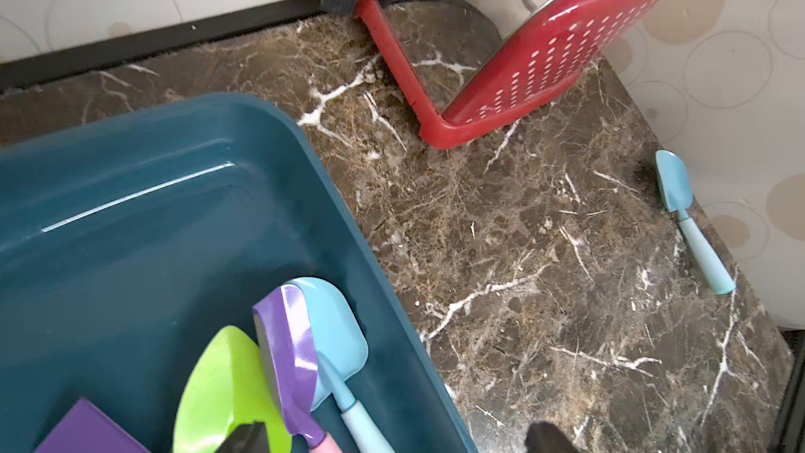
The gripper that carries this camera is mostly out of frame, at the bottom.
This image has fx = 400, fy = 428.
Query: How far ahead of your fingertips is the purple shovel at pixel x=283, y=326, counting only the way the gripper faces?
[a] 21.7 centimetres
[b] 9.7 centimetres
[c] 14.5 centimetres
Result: c
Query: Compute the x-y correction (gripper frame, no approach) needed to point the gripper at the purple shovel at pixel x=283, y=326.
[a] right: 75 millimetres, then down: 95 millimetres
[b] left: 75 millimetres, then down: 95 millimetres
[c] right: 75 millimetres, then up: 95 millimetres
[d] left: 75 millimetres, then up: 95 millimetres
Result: b
